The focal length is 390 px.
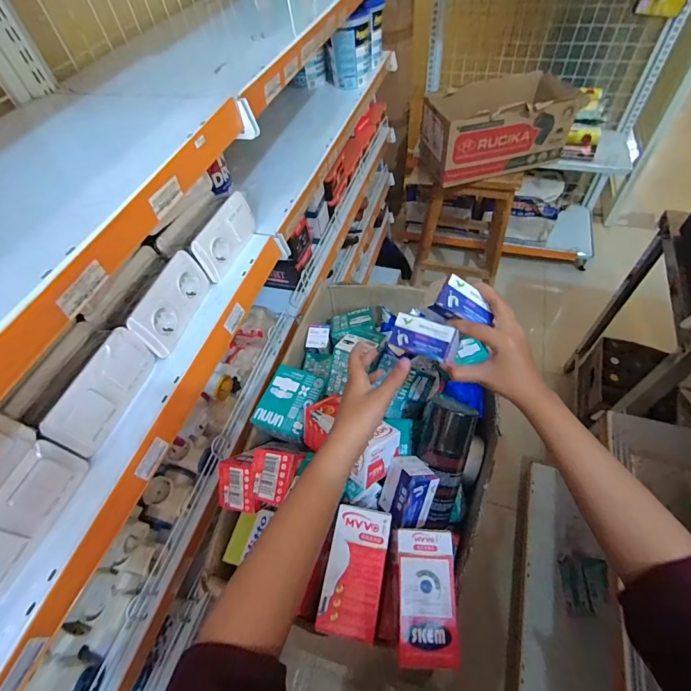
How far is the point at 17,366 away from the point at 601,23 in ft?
8.020

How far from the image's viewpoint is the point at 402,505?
1.580ft

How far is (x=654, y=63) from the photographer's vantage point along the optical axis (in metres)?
1.754

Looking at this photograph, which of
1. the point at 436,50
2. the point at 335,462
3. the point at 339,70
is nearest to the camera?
the point at 335,462

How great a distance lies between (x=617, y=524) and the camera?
365mm

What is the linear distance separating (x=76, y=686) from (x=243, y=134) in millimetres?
773

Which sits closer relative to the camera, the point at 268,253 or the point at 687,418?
the point at 268,253

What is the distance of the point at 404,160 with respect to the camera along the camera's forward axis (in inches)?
93.52

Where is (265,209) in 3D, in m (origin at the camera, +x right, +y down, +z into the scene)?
(-0.158, -0.267, 0.765)

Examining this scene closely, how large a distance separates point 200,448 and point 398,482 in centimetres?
37.4

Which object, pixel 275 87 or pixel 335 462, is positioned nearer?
pixel 335 462

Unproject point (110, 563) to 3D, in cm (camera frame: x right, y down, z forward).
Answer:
(-33.5, 31.2, 55.5)

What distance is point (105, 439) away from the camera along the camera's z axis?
0.481m

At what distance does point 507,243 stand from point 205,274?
75.73 inches

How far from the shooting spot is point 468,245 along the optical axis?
2158 mm

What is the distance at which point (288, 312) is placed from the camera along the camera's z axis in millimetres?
894

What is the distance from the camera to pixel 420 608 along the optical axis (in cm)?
40.1

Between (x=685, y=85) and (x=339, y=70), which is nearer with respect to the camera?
(x=339, y=70)

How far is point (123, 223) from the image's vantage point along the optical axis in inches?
15.31

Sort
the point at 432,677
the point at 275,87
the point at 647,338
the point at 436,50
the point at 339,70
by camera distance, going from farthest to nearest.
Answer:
the point at 436,50 → the point at 647,338 → the point at 432,677 → the point at 339,70 → the point at 275,87

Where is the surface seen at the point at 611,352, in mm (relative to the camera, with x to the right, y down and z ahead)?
(944, 26, 1380)

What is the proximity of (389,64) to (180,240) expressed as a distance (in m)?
1.080

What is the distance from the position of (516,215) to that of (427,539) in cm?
197.1
